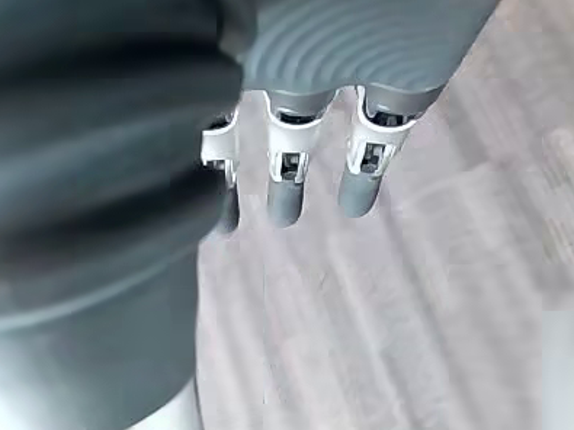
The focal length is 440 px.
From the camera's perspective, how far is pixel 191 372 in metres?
0.08

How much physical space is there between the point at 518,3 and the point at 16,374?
2.220ft

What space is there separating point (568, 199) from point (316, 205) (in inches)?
12.68

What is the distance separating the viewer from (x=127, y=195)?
0.200 feet

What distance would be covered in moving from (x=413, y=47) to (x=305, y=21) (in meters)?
0.02

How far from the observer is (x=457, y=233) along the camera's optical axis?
1.936 feet

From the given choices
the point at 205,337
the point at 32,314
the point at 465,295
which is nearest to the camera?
the point at 32,314

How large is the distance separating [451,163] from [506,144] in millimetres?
65

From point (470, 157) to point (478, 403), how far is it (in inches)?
12.28

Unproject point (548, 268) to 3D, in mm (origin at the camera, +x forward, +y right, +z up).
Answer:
(535, 305, -64)

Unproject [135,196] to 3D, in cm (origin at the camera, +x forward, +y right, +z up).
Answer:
(6.2, -2.2, 0.3)

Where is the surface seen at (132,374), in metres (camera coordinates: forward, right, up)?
(0.071, -0.026, -0.027)

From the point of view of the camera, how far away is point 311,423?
66.2cm

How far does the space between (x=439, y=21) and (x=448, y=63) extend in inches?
0.71

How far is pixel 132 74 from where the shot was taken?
0.06 m

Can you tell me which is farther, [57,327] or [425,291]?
[425,291]

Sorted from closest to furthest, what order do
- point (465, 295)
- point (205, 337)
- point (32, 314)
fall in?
point (32, 314) → point (465, 295) → point (205, 337)

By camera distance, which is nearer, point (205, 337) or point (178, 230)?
point (178, 230)

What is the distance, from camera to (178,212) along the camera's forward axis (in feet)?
0.22

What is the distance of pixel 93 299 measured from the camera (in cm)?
6.1

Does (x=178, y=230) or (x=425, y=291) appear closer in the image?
(x=178, y=230)

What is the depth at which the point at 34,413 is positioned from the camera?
0.213ft

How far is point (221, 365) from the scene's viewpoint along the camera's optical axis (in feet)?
2.48
